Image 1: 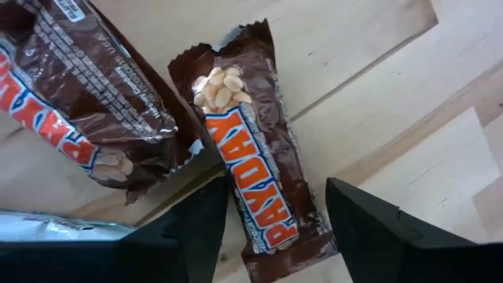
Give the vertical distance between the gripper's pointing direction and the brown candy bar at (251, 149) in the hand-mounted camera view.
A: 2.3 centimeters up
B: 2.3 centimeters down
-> A
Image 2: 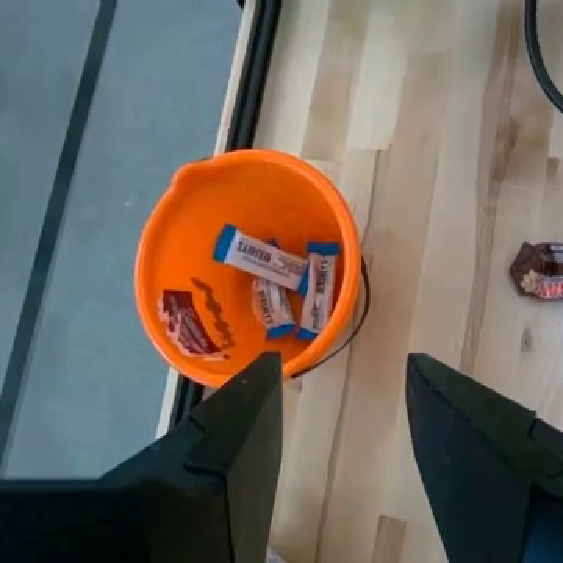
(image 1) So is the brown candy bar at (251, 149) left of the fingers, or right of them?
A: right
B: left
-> B
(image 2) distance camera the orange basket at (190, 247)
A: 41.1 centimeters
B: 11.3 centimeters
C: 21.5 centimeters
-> A
